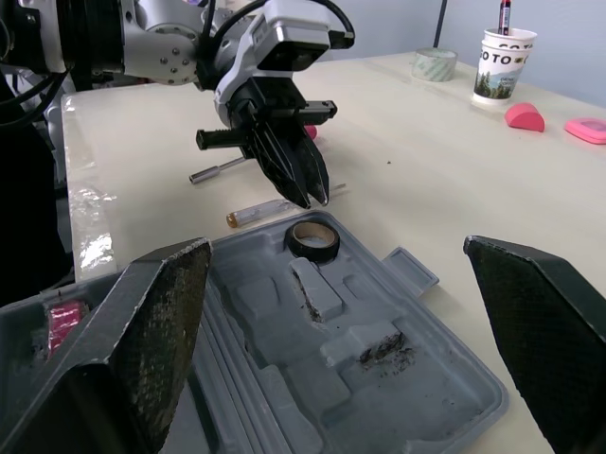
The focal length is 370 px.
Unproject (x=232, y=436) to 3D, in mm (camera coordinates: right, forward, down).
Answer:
(-33, 177, 101)

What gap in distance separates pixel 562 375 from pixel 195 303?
0.248 feet

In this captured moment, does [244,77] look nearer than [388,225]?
Yes

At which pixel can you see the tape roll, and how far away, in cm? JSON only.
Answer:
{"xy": [313, 240], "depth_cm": 29.0}

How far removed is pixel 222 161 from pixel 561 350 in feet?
1.276

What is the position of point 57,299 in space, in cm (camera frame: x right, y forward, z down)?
(-15.6, 23.4, 4.5)

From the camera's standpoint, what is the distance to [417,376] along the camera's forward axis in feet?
0.676

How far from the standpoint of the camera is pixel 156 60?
284 millimetres

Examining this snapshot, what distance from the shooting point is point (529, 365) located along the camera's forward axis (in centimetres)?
7.4

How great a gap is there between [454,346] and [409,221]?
136mm

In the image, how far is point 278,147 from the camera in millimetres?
262

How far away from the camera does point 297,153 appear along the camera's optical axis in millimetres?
277

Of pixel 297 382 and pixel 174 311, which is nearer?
pixel 174 311

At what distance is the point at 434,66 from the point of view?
643 millimetres

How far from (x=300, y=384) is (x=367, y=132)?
36.2 cm

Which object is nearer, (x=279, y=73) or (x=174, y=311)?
(x=174, y=311)

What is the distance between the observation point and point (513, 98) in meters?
0.605

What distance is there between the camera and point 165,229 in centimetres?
32.4
